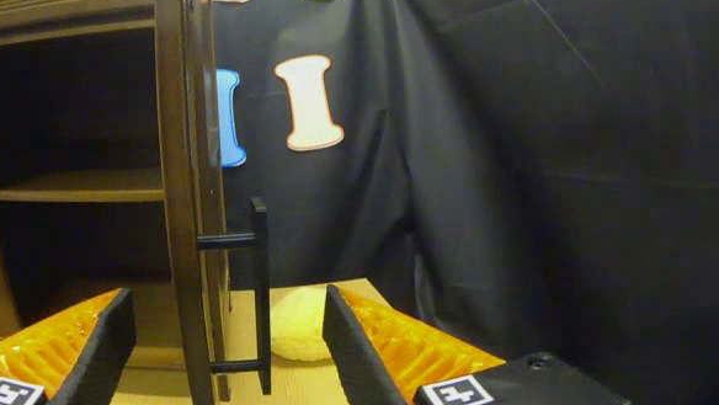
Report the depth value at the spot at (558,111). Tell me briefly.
Maybe 26.4 inches.
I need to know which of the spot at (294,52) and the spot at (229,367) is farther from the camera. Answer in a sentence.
The spot at (294,52) is more distant.
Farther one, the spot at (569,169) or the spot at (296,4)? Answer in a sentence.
That's the spot at (296,4).
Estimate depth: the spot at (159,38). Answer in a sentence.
The spot at (159,38) sits about 4.9 inches away.
